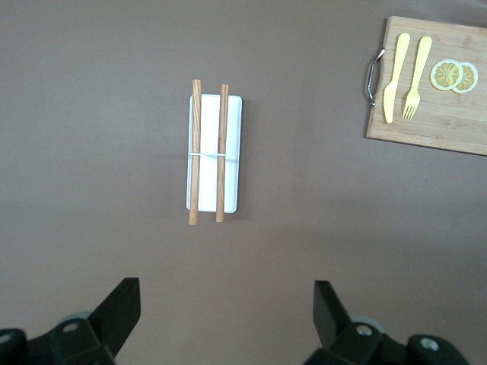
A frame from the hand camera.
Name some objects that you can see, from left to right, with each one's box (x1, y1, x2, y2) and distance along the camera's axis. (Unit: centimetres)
1. white rectangular tray: [186, 94, 242, 213], 58.1 cm
2. wooden stick: [189, 79, 202, 225], 48.0 cm
3. wooden stick: [216, 84, 229, 222], 50.2 cm
4. wooden cutting board: [367, 17, 487, 155], 58.9 cm
5. yellow knife: [384, 33, 410, 123], 57.4 cm
6. yellow fork: [403, 36, 432, 119], 58.1 cm
7. lemon slice: [430, 59, 463, 90], 57.9 cm
8. lemon slice: [452, 62, 478, 94], 58.0 cm

